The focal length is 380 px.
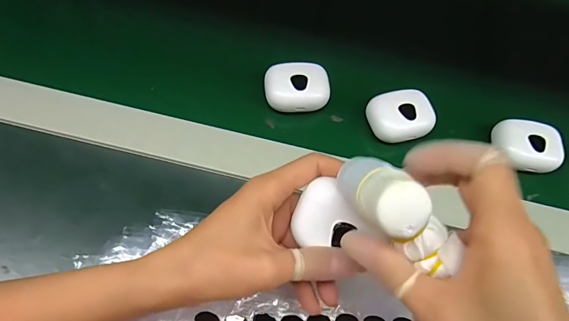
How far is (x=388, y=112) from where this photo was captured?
1.109 feet

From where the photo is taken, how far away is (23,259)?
0.906 feet

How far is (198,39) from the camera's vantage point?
791 mm

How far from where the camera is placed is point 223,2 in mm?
762

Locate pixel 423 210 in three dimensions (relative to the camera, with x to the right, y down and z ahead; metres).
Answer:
(0.055, 0.020, 0.150)

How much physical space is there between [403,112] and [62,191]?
29.0 cm

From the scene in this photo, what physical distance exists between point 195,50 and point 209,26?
62 mm

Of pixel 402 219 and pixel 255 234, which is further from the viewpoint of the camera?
pixel 255 234

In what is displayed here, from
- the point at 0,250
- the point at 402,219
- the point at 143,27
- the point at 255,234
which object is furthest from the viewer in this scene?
the point at 143,27

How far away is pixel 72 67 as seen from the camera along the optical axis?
67.1cm

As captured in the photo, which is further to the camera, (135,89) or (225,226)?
(135,89)

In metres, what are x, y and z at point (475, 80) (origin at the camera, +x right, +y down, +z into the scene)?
(0.441, -0.184, 0.866)

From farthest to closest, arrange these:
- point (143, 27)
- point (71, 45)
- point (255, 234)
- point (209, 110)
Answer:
point (209, 110) > point (143, 27) > point (71, 45) > point (255, 234)

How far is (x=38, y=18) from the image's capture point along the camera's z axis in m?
0.578

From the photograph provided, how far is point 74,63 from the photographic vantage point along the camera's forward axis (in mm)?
669

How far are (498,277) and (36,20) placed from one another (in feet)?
2.221

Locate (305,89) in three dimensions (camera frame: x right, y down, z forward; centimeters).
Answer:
(1.9, -6.4, 34.1)

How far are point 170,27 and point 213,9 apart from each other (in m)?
0.094

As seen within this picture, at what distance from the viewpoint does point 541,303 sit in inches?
5.68

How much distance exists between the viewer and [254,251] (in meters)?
0.193

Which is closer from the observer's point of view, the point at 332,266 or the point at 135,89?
the point at 332,266

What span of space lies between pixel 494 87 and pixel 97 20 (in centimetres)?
83.3

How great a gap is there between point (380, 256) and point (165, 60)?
747 mm
